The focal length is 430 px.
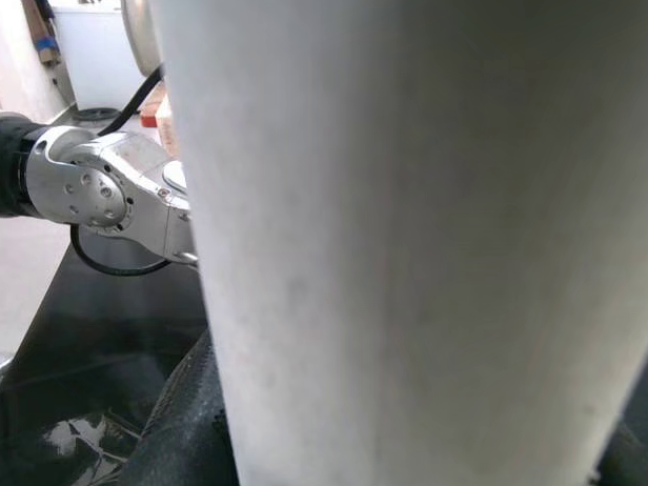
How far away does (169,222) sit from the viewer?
236 mm

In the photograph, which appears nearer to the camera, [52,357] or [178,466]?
[178,466]

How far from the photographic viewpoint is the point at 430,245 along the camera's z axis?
0.05 metres

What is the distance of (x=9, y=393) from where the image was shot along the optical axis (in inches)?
9.75

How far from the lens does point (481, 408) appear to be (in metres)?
0.06

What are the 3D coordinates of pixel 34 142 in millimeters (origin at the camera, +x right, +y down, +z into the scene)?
(-170, -59, 248)

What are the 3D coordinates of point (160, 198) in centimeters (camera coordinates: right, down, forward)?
(-8.8, -2.4, 23.0)

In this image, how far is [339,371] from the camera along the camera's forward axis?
58 millimetres

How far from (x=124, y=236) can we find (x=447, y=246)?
0.789ft

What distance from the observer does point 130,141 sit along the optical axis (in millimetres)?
245

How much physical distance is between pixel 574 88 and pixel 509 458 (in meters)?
0.05

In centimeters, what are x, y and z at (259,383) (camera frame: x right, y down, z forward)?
(-1.0, 2.1, 6.4)

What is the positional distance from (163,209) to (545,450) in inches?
8.42

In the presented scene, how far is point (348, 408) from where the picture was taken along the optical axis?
0.198ft

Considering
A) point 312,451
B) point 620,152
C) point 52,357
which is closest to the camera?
point 620,152

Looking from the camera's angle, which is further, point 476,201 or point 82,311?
point 82,311

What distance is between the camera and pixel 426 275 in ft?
0.17

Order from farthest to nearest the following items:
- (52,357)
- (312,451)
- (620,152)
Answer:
(52,357) → (312,451) → (620,152)

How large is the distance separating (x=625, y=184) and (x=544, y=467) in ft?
0.14

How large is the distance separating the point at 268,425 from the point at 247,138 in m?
0.04

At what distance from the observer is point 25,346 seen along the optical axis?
10.76 inches

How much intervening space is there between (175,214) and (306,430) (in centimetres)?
19.1
